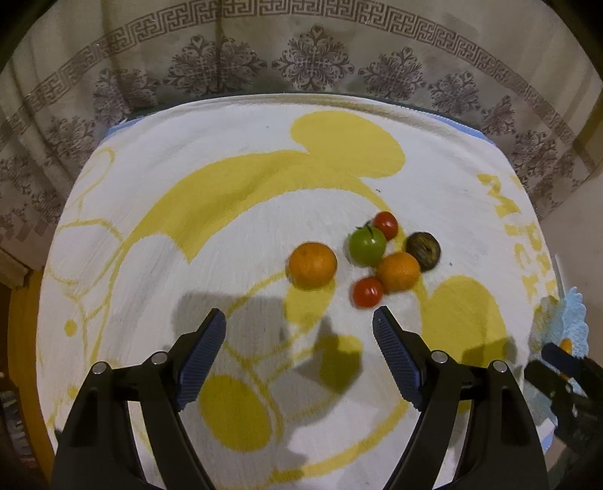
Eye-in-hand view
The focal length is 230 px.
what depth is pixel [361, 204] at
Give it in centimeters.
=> 23.3 centimeters.
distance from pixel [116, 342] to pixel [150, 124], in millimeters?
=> 299 millimeters.
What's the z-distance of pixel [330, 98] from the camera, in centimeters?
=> 29.6 centimeters.
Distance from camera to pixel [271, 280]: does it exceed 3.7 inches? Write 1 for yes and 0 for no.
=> 1
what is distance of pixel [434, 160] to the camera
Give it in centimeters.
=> 27.6 centimeters.
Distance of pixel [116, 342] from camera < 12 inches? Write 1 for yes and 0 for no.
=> 1
